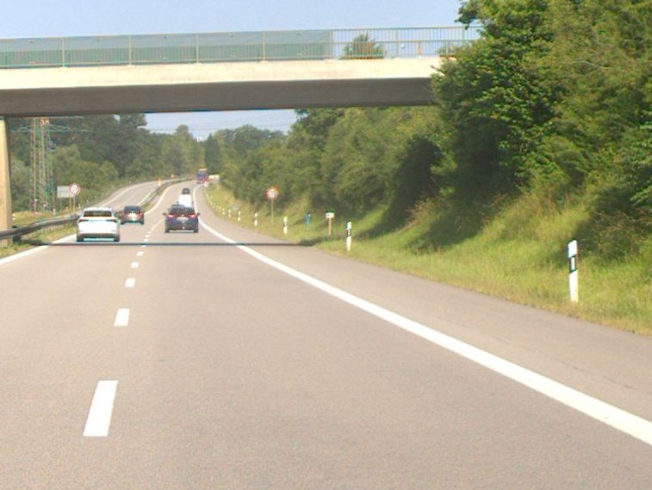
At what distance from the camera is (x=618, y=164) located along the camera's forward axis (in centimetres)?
7207

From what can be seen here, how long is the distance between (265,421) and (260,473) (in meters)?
3.68

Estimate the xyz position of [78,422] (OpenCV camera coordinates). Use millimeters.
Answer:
(-1664, 1185, 19865)

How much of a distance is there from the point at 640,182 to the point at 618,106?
17.9 feet

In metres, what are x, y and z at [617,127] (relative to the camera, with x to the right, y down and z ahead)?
(7.05, -2.81, 71.61)

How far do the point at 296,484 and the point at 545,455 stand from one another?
2.22 metres

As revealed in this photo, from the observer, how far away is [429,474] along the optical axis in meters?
16.2

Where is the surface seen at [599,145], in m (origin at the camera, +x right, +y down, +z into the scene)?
(6.64, -2.39, 71.94)

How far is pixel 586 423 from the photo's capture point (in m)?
20.3

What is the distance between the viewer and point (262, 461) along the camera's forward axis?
17.1 metres

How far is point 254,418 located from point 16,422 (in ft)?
5.53

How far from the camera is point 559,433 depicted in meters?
19.3

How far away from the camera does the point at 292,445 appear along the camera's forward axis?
18351 millimetres

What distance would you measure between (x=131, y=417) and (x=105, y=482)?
4624 mm

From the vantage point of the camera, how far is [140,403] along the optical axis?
72.0 feet

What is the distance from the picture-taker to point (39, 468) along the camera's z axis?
54.6ft

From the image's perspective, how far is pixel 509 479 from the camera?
16.2 metres
